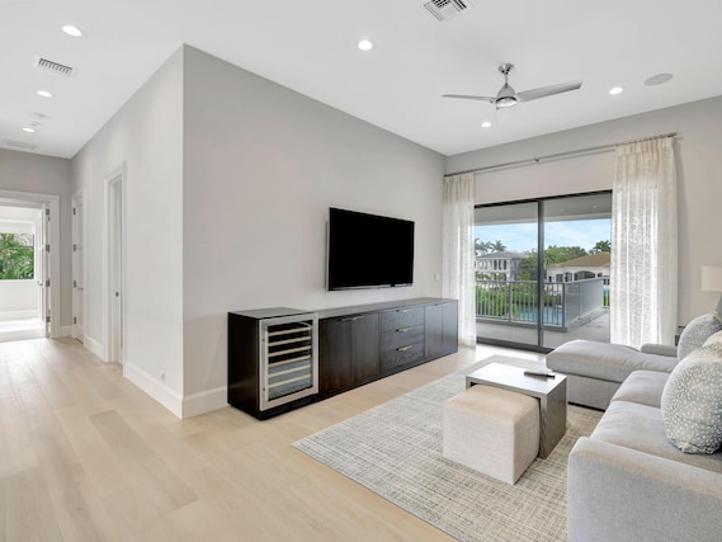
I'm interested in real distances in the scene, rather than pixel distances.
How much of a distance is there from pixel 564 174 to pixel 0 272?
38.7 feet

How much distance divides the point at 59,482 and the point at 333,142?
3709 mm

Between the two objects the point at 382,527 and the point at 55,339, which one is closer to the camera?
the point at 382,527

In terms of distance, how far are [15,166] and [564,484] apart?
26.6 feet

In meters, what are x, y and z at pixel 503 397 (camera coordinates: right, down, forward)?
(0.93, 0.82, 2.34)

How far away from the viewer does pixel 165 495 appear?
2.10 meters

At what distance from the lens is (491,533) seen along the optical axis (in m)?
1.74

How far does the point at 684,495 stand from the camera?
3.97 ft

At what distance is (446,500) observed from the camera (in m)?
1.98

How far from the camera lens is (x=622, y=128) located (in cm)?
439

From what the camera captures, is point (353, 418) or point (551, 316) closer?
point (353, 418)

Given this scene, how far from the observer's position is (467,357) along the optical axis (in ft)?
16.5

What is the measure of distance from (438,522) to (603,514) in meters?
0.78

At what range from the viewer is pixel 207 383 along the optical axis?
3.26m

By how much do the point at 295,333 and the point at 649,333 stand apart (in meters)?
4.01

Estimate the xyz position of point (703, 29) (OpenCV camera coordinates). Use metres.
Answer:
(2.63, -1.85, 2.70)

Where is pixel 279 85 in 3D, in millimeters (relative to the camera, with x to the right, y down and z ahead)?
(-808, -1860, 3738)

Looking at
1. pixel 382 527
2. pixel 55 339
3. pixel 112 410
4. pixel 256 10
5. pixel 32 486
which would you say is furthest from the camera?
pixel 55 339

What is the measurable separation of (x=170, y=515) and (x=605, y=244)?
210 inches

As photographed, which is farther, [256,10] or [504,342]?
[504,342]

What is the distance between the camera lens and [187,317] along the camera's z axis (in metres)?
3.12

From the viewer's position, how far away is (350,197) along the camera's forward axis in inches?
178

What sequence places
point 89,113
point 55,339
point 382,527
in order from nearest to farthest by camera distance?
point 382,527 < point 89,113 < point 55,339
